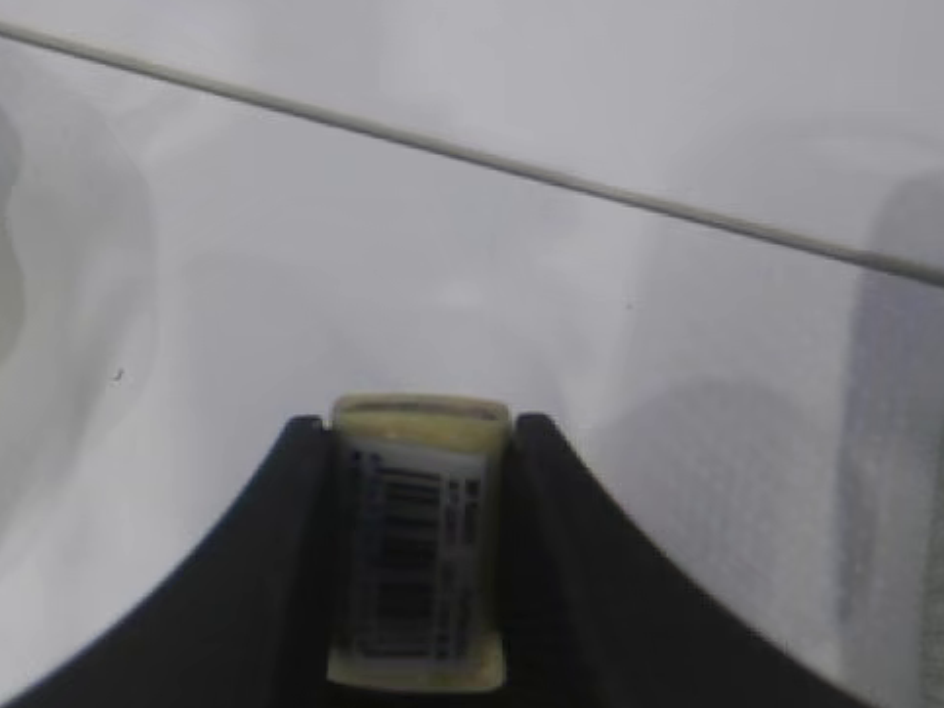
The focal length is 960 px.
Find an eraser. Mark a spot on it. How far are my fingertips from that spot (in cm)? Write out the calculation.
Where the fingertips would meet: at (412, 443), depth ≈ 12.1 cm
Eraser: at (419, 544), depth ≈ 11.0 cm
Ahead = object depth - fingertip depth = 11.0 - 12.1 = -1.1 cm
Right of the fingertips ≈ 0.1 cm
Down from the fingertips ≈ 0.9 cm
Distance = √(ahead² + right² + down²) = √((-1.1)² + 0.1² + 0.9²) = 1.4 cm
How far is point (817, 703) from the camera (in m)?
0.063
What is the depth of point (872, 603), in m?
0.297
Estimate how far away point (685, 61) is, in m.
0.366
